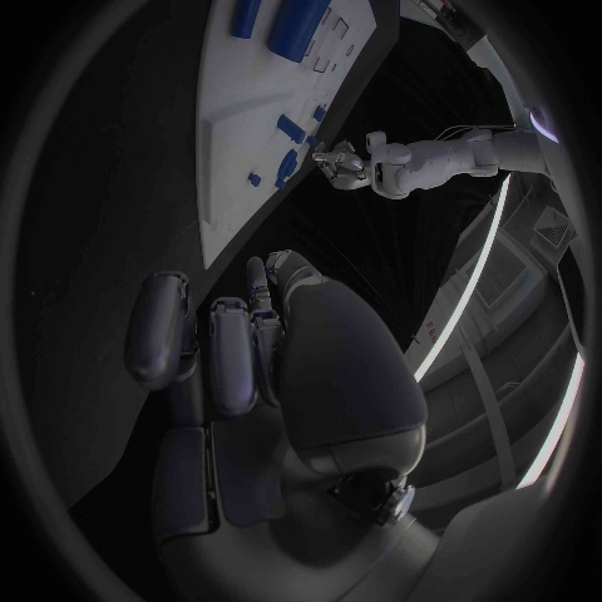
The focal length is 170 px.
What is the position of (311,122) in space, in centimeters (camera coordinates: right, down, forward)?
(2.9, -29.5, 27.3)

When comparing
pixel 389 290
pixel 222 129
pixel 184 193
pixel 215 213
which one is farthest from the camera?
pixel 389 290

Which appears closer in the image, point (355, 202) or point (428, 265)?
point (355, 202)

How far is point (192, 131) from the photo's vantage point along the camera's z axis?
0.088 meters

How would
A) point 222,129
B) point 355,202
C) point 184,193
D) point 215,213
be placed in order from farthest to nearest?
point 355,202
point 215,213
point 184,193
point 222,129

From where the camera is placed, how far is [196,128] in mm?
87

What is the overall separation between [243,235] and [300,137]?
0.810ft

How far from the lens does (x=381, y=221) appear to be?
2.684 ft

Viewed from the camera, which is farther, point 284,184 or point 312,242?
point 312,242

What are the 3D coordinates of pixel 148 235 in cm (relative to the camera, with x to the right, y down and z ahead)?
(-12.5, -4.5, 10.6)

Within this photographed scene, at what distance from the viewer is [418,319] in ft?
3.686

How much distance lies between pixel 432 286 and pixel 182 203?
1467 millimetres

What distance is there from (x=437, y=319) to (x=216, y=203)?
10.837ft

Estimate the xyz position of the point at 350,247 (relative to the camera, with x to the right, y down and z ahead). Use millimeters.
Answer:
(279, -224, 845)

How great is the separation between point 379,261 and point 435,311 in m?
2.427

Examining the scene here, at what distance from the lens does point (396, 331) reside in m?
1.108

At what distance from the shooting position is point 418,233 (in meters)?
0.870

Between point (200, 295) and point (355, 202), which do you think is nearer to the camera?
point (200, 295)

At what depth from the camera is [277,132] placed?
7.18 inches

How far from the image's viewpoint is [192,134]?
0.090 meters

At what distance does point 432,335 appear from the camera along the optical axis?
2.331m

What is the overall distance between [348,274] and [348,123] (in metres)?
0.622

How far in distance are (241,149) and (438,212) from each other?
50.17 inches
